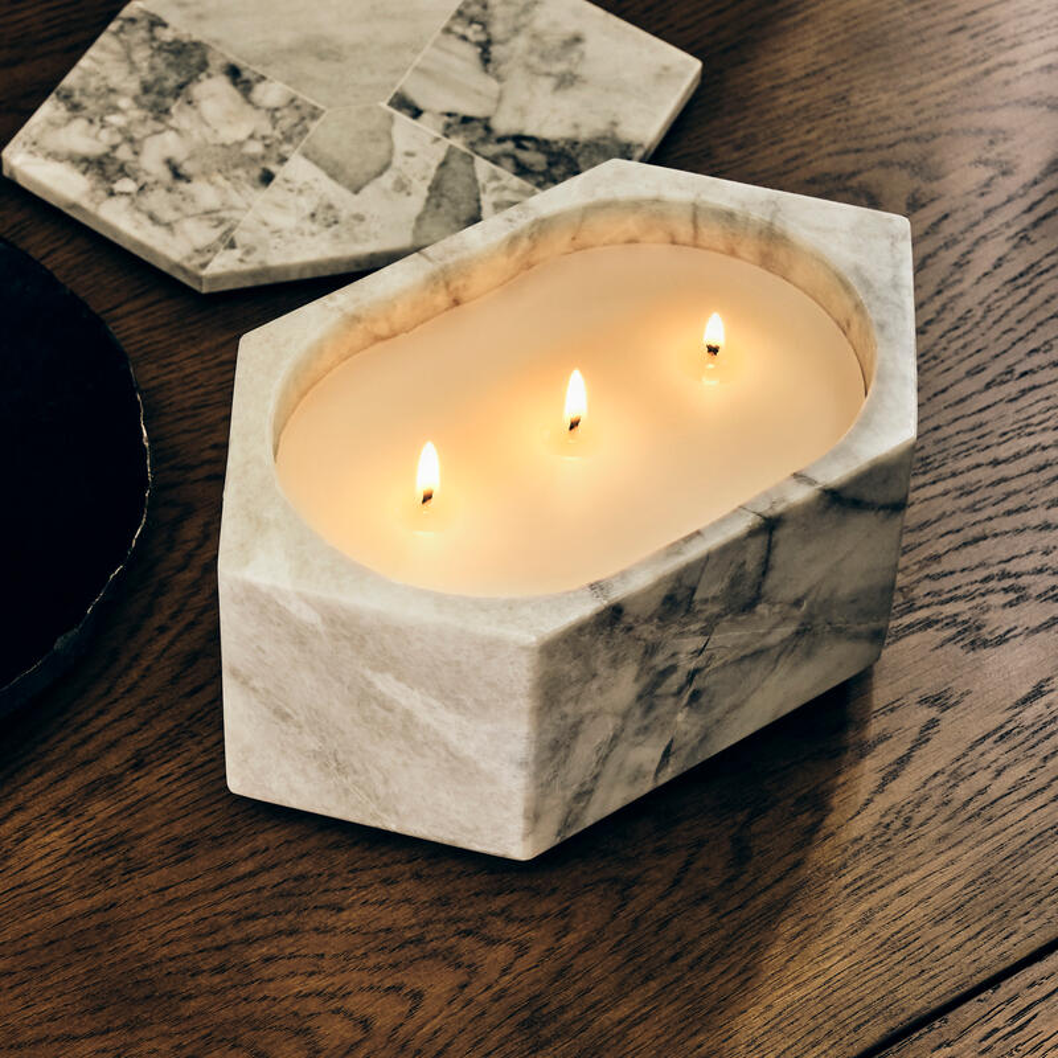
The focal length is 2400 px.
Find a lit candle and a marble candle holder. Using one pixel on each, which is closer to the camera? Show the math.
Lit candle: at (527, 419), depth ~ 65.8 cm
Marble candle holder: at (589, 648), depth ~ 58.7 cm
Compare the depths: 58.7 < 65.8
Closer to the camera: marble candle holder
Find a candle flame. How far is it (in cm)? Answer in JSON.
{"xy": [427, 474], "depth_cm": 62.7}
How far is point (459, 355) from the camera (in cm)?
66.3
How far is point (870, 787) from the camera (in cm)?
65.3
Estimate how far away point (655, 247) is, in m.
0.685
